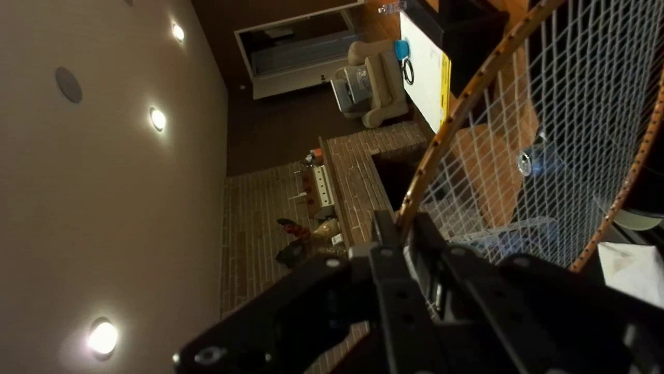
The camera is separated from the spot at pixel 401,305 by 4 inches.
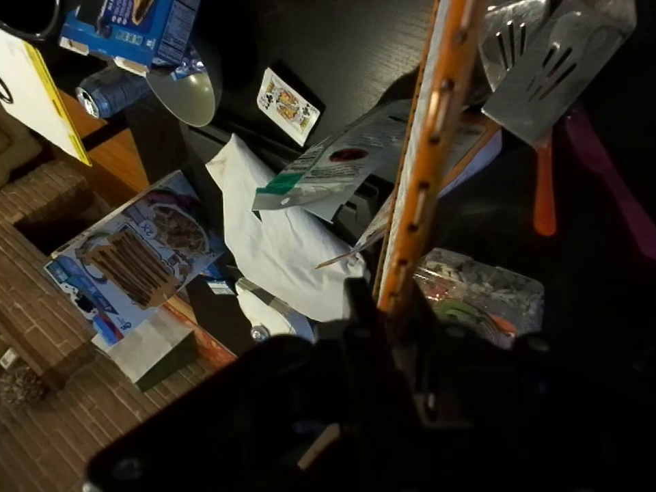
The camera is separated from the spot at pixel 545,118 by 16 inches.
